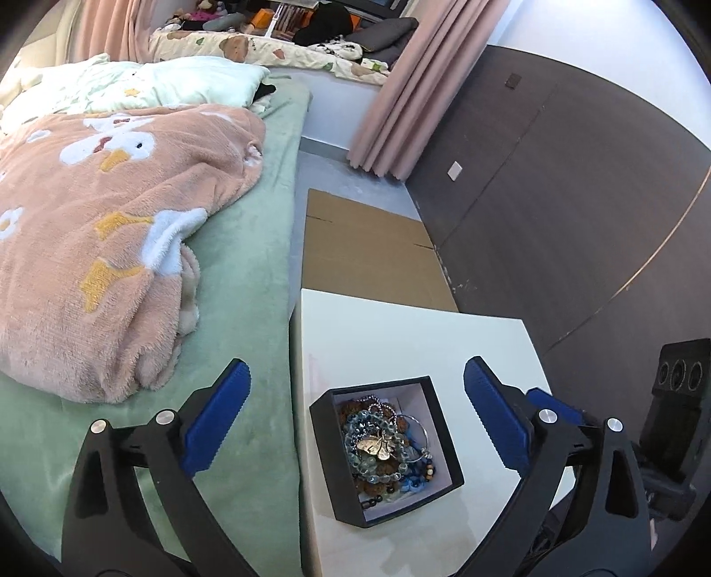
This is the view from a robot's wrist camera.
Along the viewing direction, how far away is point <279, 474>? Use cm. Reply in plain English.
The distance between the lens and point <279, 474> is 19.1 cm.

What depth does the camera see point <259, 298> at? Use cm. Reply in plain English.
The distance from the camera to point <259, 298> comes out to 29.9 cm.

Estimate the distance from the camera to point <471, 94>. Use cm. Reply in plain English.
Along the camera's viewing axis, point <471, 94> is 120.0 cm out.

